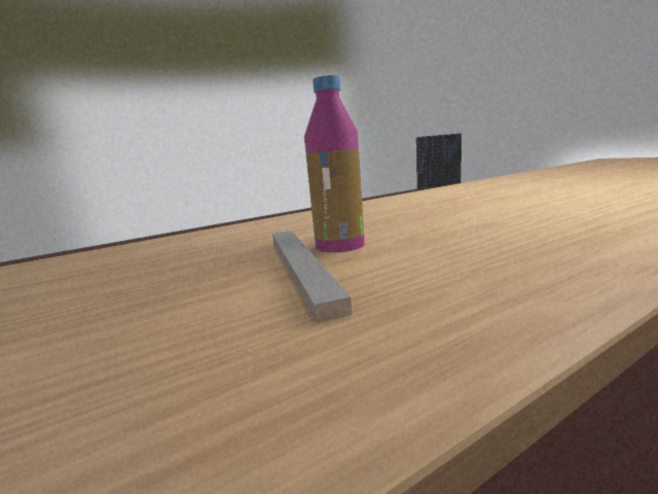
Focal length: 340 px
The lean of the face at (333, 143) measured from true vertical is 0 degrees.
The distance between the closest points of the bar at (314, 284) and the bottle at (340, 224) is 0.018 metres.
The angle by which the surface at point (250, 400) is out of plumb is 90 degrees.
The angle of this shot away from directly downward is 74 degrees.
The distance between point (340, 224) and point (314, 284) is 0.131 metres.
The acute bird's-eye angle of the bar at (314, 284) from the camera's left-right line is 74 degrees.
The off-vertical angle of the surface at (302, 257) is 90 degrees.
